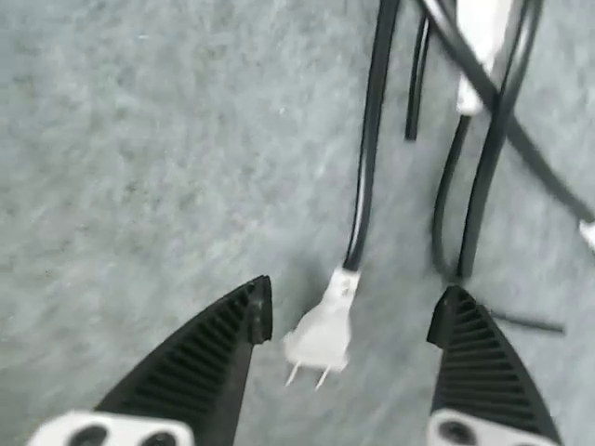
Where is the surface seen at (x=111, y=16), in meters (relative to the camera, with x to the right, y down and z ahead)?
(-0.055, -0.059, 0.119)

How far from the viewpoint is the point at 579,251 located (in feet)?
0.582

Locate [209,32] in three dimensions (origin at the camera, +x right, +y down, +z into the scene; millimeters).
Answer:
(-29, -57, 124)

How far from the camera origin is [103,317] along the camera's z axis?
151 mm

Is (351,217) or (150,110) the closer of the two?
(150,110)

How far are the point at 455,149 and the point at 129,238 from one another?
0.385ft

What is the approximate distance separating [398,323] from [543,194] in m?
0.076

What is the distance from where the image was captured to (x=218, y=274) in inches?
6.01

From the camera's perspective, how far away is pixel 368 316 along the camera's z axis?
0.171 m

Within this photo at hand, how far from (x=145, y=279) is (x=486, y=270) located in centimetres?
13.3

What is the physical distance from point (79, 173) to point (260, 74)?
65mm

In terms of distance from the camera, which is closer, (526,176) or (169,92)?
(169,92)

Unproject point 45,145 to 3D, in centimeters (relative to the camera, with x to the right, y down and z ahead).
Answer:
(-8.0, -2.4, 12.8)

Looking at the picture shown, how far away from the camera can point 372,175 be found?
14.8 centimetres

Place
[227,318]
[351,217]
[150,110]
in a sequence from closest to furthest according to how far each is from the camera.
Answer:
1. [227,318]
2. [150,110]
3. [351,217]

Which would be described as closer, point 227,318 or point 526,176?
point 227,318

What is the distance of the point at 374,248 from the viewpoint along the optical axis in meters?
0.160

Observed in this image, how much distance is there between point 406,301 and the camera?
17.1 centimetres

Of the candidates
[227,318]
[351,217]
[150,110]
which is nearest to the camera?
[227,318]

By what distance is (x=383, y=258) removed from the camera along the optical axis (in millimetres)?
162

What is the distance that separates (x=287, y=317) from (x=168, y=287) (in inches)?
1.83

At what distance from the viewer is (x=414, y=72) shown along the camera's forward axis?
0.138 meters

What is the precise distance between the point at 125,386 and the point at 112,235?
0.071 metres
